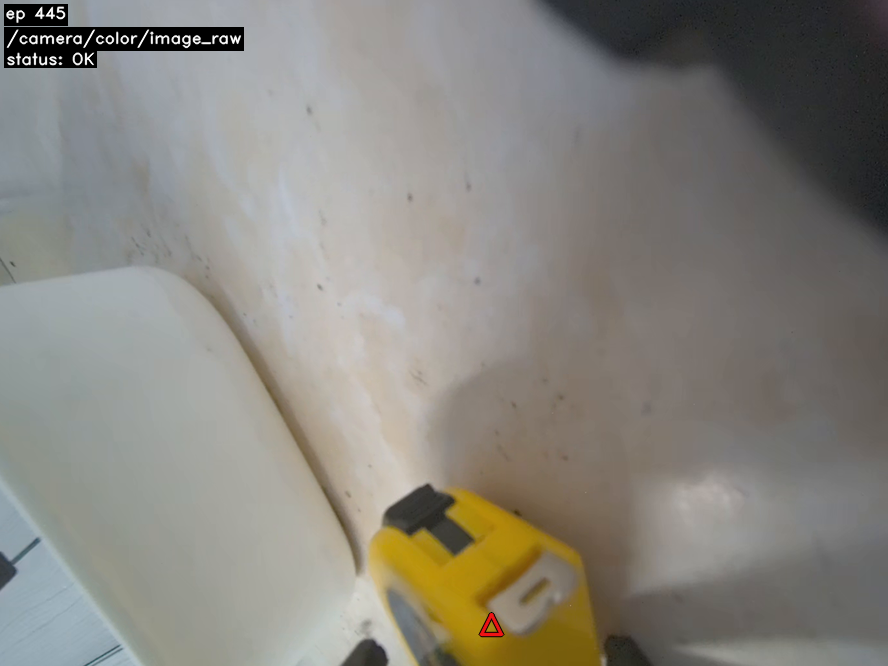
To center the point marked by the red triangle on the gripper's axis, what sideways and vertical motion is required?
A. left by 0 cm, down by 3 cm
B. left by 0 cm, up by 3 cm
B

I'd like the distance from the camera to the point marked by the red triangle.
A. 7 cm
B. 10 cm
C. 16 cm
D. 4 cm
A

